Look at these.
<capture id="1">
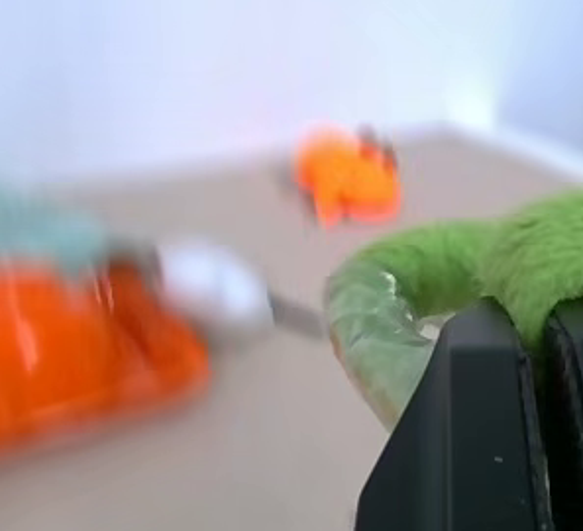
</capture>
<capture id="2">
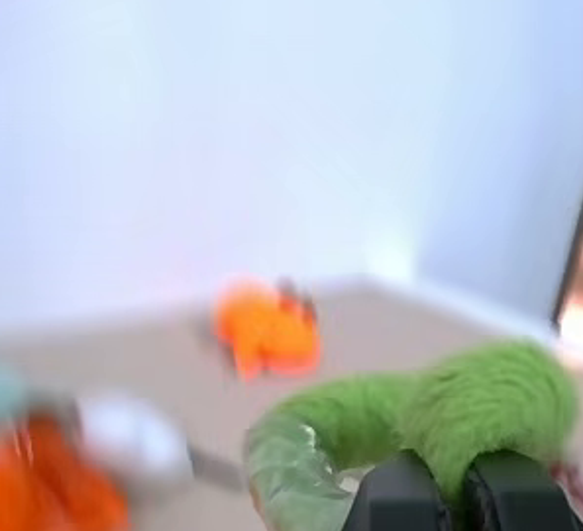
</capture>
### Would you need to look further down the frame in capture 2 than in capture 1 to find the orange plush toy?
yes

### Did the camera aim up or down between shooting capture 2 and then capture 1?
down

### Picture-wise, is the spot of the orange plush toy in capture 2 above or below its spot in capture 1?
below

